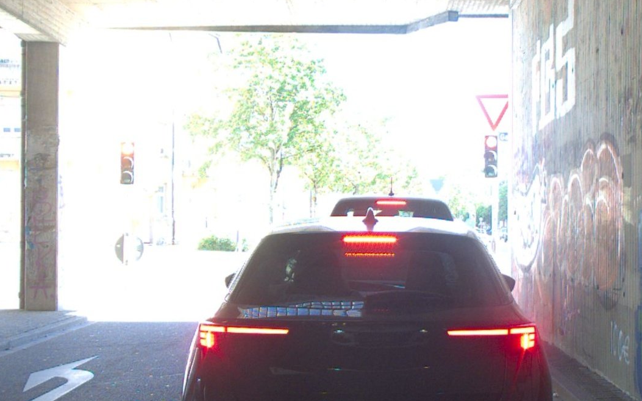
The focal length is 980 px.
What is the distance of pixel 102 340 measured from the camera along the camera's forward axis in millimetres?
12813

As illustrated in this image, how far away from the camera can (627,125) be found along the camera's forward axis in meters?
8.47

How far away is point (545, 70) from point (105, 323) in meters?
7.33

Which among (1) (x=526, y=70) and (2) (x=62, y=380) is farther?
(1) (x=526, y=70)

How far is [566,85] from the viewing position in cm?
1129

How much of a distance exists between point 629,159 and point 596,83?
152 cm

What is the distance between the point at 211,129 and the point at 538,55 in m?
44.1

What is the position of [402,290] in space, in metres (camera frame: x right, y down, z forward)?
(0.36, 0.38, 4.35)

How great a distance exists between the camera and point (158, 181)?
59608 mm

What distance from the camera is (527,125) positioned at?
556 inches

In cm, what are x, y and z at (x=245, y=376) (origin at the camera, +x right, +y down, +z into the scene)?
(-33, 74, 437)

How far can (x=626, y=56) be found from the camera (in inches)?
334

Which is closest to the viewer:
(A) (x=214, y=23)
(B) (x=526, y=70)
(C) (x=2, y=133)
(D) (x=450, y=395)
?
(D) (x=450, y=395)

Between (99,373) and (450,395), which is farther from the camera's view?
(99,373)

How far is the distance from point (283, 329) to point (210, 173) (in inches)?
2494

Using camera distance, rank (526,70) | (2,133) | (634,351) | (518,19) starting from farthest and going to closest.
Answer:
(2,133) → (518,19) → (526,70) → (634,351)

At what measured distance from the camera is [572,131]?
35.6 ft

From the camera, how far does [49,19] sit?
15.3m

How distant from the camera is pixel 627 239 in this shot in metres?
8.48

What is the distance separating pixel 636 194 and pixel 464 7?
8487mm

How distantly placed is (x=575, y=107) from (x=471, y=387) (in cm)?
701

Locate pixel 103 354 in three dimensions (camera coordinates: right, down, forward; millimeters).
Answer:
(-2474, 1682, 11539)

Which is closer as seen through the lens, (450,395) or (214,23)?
(450,395)
